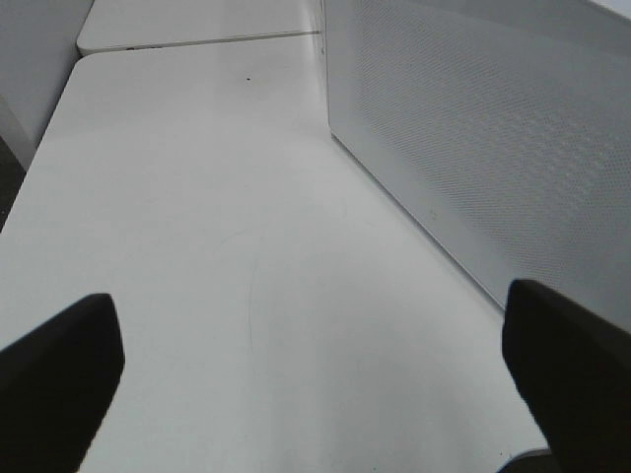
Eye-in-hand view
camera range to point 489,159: 33.0 cm
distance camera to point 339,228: 46.1 cm
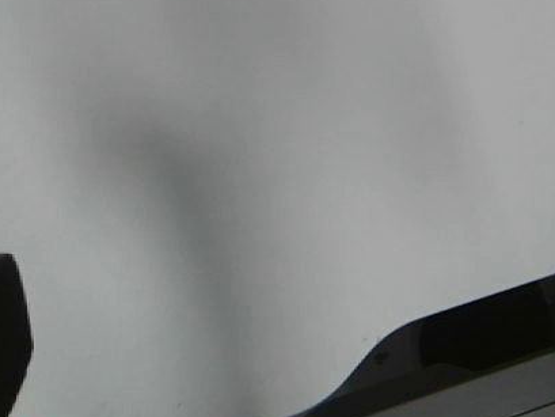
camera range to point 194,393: 28.6 cm
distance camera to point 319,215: 28.0 cm
